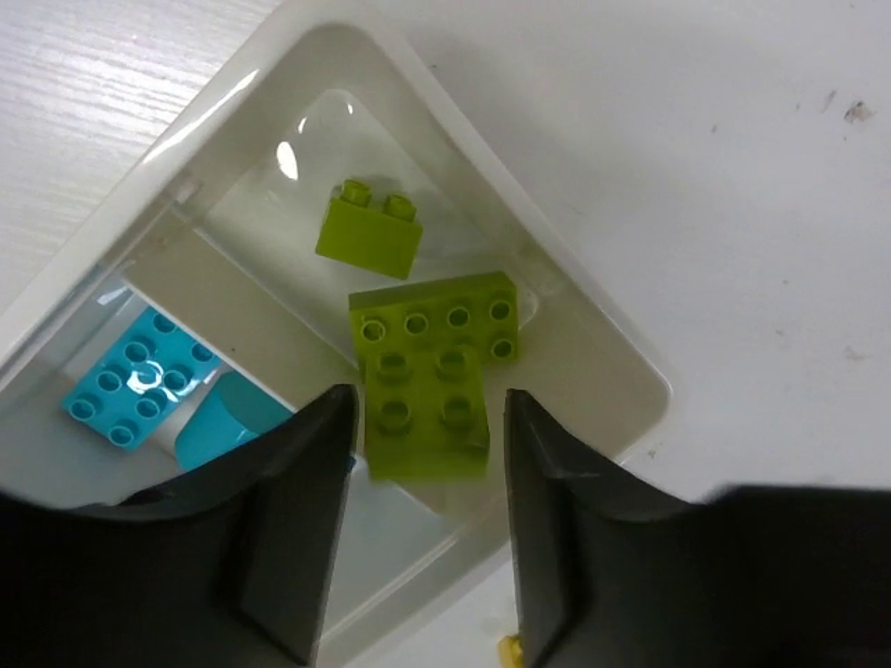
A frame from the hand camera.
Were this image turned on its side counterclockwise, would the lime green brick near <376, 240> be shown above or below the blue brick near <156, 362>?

above

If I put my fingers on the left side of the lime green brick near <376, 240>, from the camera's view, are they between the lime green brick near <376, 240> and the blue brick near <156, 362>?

yes

